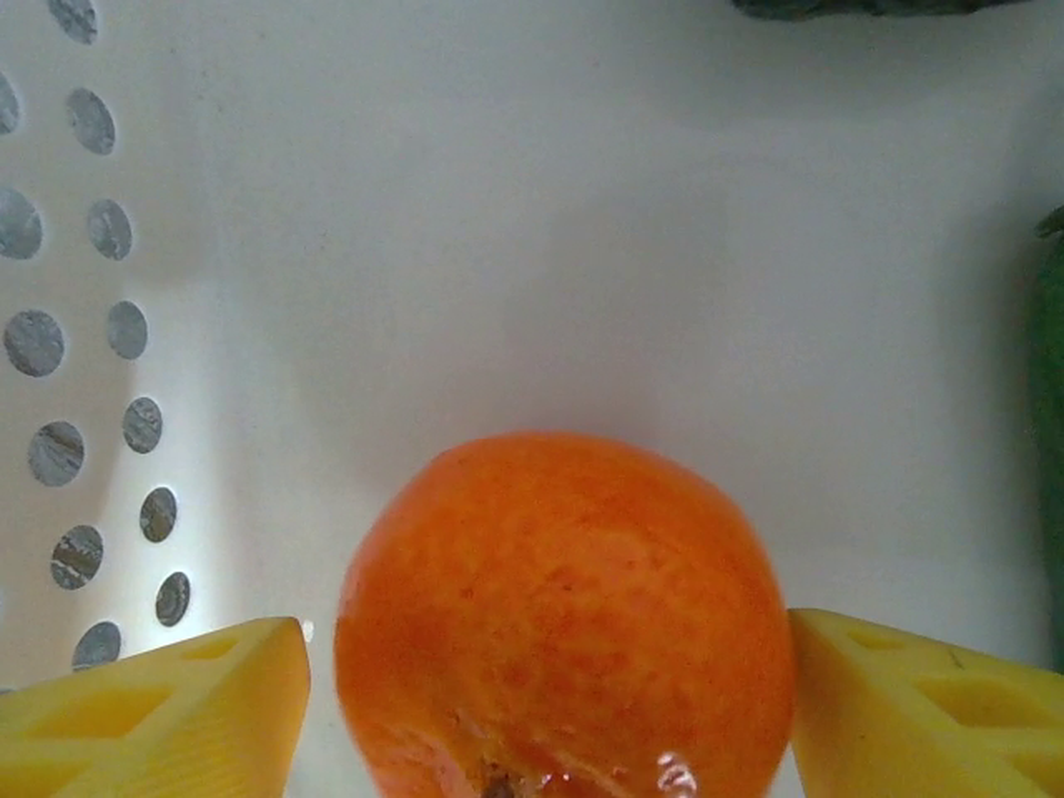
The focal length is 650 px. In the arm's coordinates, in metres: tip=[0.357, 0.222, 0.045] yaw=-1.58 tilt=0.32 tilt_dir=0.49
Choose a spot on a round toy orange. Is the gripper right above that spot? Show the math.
Round toy orange: pixel (566, 582)
Where the gripper would land: (541, 645)
Gap right in the picture: about 0.006 m
Gap up in the picture: about 0.018 m
Picture right, in the arm's axes = (cos(yaw), sin(yaw)) = (cos(-1.58), sin(-1.58)) = (-0.009, -1.000)
Picture up, in the arm's axes = (-sin(yaw), cos(yaw)) = (1.000, -0.009)
Move = gap right * picture right + gap up * picture up = 0.006 * (-0.009, -1.000) + 0.018 * (1.000, -0.009) = (0.018, -0.006) m
Goal = tip + move = (0.357, 0.222) + (0.018, -0.006) = (0.375, 0.216) m
Distance to move = sqrt(0.018^2 + (-0.006)^2) = 0.019 m
Lined up (within 0.02 m)? 0.019 < 0.02, so yes
